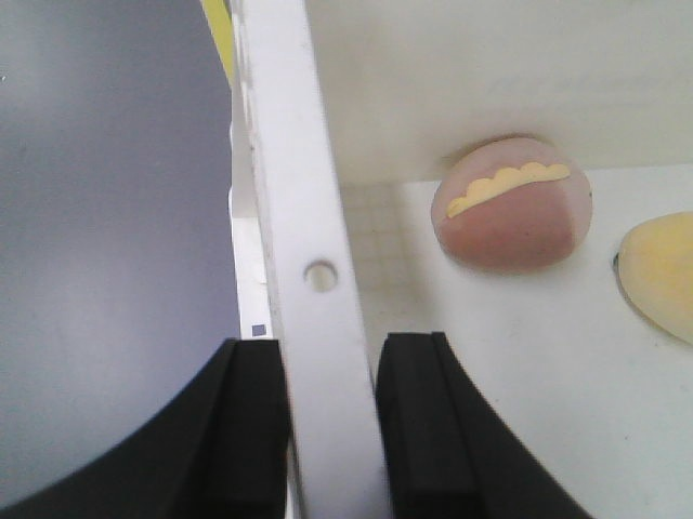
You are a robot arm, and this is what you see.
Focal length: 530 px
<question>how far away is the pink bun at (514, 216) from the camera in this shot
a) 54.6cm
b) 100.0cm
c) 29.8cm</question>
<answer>c</answer>
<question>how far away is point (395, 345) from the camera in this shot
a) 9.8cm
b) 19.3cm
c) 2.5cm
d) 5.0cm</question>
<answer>a</answer>
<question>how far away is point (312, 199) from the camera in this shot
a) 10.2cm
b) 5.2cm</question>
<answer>a</answer>
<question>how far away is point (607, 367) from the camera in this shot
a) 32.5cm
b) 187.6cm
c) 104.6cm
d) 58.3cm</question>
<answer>a</answer>
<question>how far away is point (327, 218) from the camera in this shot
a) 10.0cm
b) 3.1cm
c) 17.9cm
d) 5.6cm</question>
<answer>a</answer>
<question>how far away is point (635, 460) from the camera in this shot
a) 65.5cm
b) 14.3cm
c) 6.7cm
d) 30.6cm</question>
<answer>d</answer>
